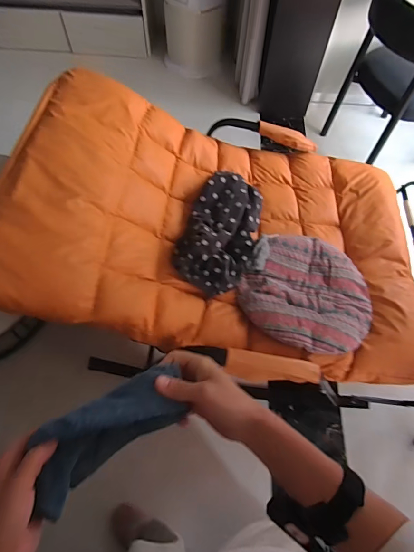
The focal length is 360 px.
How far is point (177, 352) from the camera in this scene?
0.443m

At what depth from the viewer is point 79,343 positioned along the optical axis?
49.54 inches

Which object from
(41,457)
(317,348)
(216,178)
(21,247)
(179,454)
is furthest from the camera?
(179,454)

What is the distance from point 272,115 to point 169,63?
78.3cm

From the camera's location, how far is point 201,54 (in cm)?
211.4

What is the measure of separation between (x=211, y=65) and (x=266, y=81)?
0.473 metres

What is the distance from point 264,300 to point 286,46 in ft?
4.681

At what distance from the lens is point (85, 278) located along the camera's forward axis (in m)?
0.912

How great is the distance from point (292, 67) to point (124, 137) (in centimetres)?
120.9

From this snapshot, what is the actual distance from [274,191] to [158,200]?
0.466 metres

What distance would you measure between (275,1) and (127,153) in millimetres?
1172

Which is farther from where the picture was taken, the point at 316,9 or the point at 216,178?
the point at 316,9

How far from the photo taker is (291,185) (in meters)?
1.371

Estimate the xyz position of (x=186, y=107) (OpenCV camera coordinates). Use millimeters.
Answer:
(-135, -1076, 2182)

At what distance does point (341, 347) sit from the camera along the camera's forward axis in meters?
1.055

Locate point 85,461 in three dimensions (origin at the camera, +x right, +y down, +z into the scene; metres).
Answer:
(-0.127, 0.191, 0.392)

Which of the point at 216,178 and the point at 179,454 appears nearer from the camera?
the point at 216,178

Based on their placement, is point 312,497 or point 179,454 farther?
point 179,454

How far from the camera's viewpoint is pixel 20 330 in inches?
55.22

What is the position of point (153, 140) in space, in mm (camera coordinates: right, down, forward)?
(-189, -477, 1213)

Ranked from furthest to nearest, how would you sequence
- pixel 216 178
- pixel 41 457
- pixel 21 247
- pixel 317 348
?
pixel 216 178 > pixel 317 348 > pixel 21 247 > pixel 41 457

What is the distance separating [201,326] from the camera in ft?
3.480

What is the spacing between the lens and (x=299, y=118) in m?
2.049
